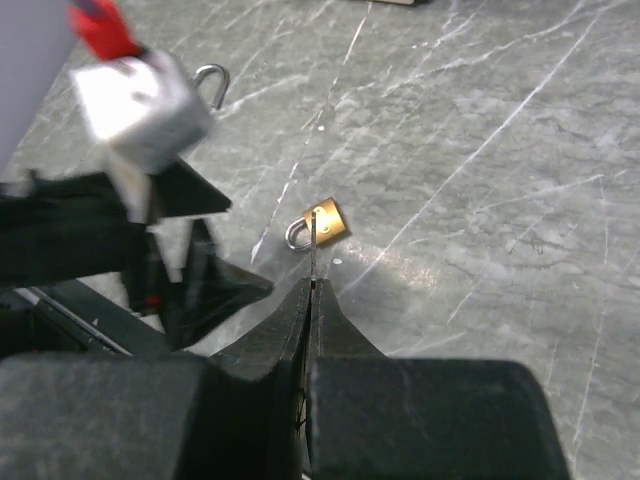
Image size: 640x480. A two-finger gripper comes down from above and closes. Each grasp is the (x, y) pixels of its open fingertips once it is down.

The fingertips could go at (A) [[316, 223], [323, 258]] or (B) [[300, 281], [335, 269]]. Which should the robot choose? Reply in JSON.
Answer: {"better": "B", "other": "too_narrow"}

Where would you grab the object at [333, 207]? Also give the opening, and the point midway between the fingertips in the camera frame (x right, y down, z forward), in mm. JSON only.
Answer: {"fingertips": [[316, 194], [330, 255]], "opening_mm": 63, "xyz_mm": [-3, -12, 363]}

